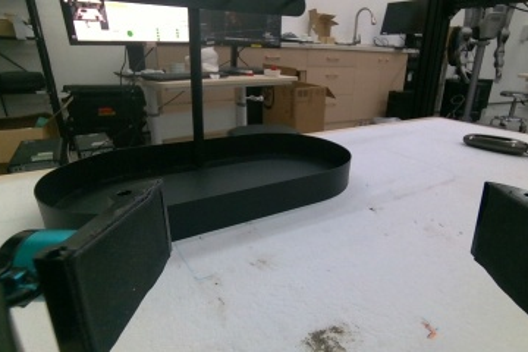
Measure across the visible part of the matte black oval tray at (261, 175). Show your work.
Real size ~ 25.8 cm
Opposite edges: (39, 206), (348, 172)
Size in pixels = sqrt((348 - 39)**2 + (206 - 172)**2) = 311 px
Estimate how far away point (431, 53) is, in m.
1.455
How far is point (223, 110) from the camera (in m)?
2.052
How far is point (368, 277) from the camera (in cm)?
20.5
